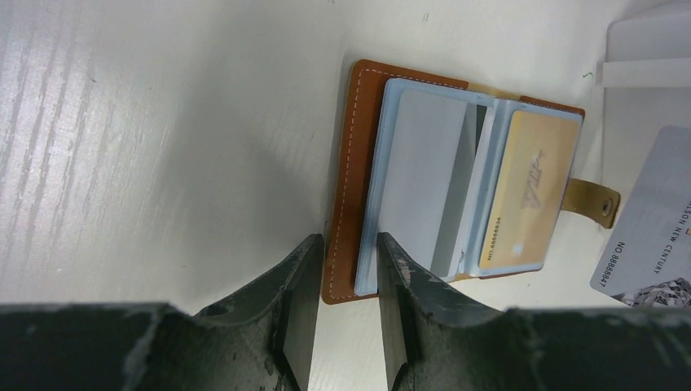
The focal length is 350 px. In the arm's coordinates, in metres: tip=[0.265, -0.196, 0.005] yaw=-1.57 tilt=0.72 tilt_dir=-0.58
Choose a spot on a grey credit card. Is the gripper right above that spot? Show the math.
Grey credit card: pixel (641, 276)
Going straight down, the gripper lands at: (346, 240)
Error right in the picture ≈ 0.129 m
Error up in the picture ≈ -0.023 m
Picture right, in the arm's axes = (cos(yaw), sin(yaw)) = (cos(-1.57), sin(-1.57)) = (0.001, -1.000)
Picture up, in the arm's axes = (-sin(yaw), cos(yaw)) = (1.000, 0.001)
Move = error right × picture right + error up × picture up = 0.129 × (0.001, -1.000) + (-0.023) × (1.000, 0.001) = (-0.023, -0.129) m
Target = tip + move = (0.265, -0.196) + (-0.023, -0.129) = (0.242, -0.325) m
Length of the move = √((-0.023)² + (-0.129)²) = 0.131 m
Lined up (within 0.02 m)? 0.131 ≥ 0.02, so no
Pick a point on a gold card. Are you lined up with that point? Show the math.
Gold card: pixel (543, 134)
Going straight down, the gripper lands at: (346, 240)
Error right in the picture ≈ 0.108 m
Error up in the picture ≈ 0.039 m
Picture right, in the arm's axes = (cos(yaw), sin(yaw)) = (cos(-1.57), sin(-1.57)) = (0.001, -1.000)
Picture up, in the arm's axes = (-sin(yaw), cos(yaw)) = (1.000, 0.001)
Move = error right × picture right + error up × picture up = 0.108 × (0.001, -1.000) + 0.039 × (1.000, 0.001) = (0.039, -0.108) m
Target = tip + move = (0.265, -0.196) + (0.039, -0.108) = (0.304, -0.304) m
Length of the move = √(0.039² + (-0.108)²) = 0.115 m
Lined up (within 0.02 m)? 0.115 ≥ 0.02, so no
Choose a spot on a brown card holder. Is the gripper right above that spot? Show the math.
Brown card holder: pixel (370, 73)
Going straight down, the gripper lands at: (346, 240)
Error right in the picture ≈ 0.010 m
Error up in the picture ≈ 0.067 m
Picture right, in the arm's axes = (cos(yaw), sin(yaw)) = (cos(-1.57), sin(-1.57)) = (0.001, -1.000)
Picture up, in the arm's axes = (-sin(yaw), cos(yaw)) = (1.000, 0.001)
Move = error right × picture right + error up × picture up = 0.010 × (0.001, -1.000) + 0.067 × (1.000, 0.001) = (0.067, -0.010) m
Target = tip + move = (0.265, -0.196) + (0.067, -0.010) = (0.332, -0.206) m
Length of the move = √(0.067² + (-0.010)²) = 0.068 m
Lined up (within 0.02 m)? 0.068 ≥ 0.02, so no
